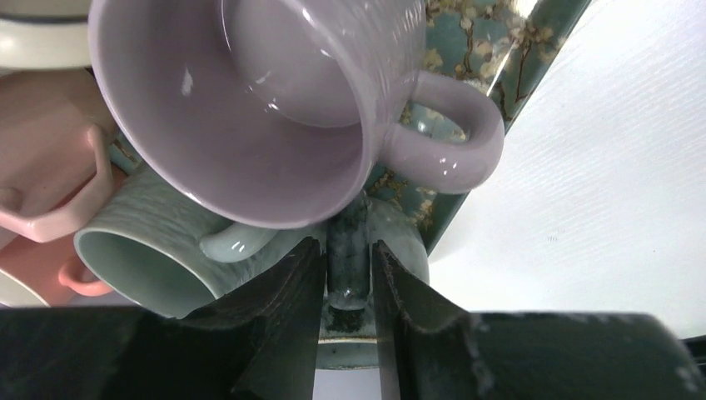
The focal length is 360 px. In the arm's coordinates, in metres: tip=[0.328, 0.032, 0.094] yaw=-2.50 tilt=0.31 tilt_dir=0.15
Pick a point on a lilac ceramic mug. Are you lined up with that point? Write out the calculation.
Lilac ceramic mug: at (273, 170)
Going straight down, the gripper lands at: (346, 244)
Offset right in the image ~ -0.041 m
Offset up in the image ~ 0.014 m
Image right, in the arm's axes = (cos(yaw), sin(yaw)) = (cos(-2.50), sin(-2.50)) = (-0.801, -0.598)
Image up, in the arm's axes = (-sin(yaw), cos(yaw)) = (0.598, -0.801)
Move = offset right * image right + offset up * image up = -0.041 * (-0.801, -0.598) + 0.014 * (0.598, -0.801) = (0.041, 0.013) m
Target = tip + move = (0.328, 0.032) + (0.041, 0.013) = (0.369, 0.045) m
Distance to move = sqrt(0.041**2 + 0.013**2) = 0.043 m
Lined up (within 0.02 m)? 0.043 >= 0.02, so no
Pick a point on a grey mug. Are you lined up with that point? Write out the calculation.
Grey mug: at (148, 228)
Going straight down, the gripper lands at: (346, 244)
Offset right in the image ~ -0.101 m
Offset up in the image ~ -0.015 m (as if seen from straight overhead; perspective puts the point's pixel above the landing spot)
Image right, in the arm's axes = (cos(yaw), sin(yaw)) = (cos(-2.50), sin(-2.50)) = (-0.801, -0.598)
Image up, in the arm's axes = (-sin(yaw), cos(yaw)) = (0.598, -0.801)
Move = offset right * image right + offset up * image up = -0.101 * (-0.801, -0.598) + (-0.015) * (0.598, -0.801) = (0.072, 0.072) m
Target = tip + move = (0.328, 0.032) + (0.072, 0.072) = (0.400, 0.104) m
Distance to move = sqrt(0.072**2 + 0.072**2) = 0.102 m
Lined up (within 0.02 m)? 0.102 >= 0.02, so no
